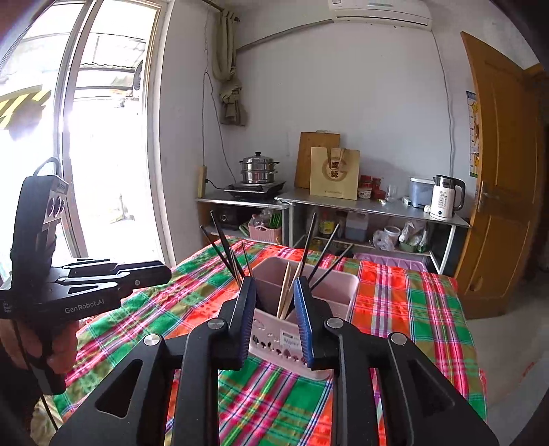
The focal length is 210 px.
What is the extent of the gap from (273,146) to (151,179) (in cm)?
99.4

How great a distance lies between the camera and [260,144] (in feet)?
5.554

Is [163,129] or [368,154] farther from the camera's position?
[368,154]

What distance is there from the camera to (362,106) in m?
1.260

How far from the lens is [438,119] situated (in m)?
1.017

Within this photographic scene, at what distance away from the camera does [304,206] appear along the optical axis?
1523mm

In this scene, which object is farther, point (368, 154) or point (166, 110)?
point (368, 154)

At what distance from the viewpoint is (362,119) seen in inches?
50.99

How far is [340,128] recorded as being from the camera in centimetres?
139.3

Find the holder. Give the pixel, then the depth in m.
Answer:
(329, 285), 0.304 m

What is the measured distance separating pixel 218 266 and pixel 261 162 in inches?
40.40

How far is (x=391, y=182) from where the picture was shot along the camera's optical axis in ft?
4.425

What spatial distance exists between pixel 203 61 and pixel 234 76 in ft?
1.148

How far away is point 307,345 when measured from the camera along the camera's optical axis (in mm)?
72

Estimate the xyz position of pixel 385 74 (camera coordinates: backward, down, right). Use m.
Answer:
(-1.075, -1.157, 0.836)

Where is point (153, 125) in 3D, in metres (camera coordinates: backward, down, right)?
(-1.119, -0.701, -0.796)

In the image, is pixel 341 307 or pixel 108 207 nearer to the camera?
pixel 341 307

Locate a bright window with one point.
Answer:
[86, 137]

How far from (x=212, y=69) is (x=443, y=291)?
76.46 inches
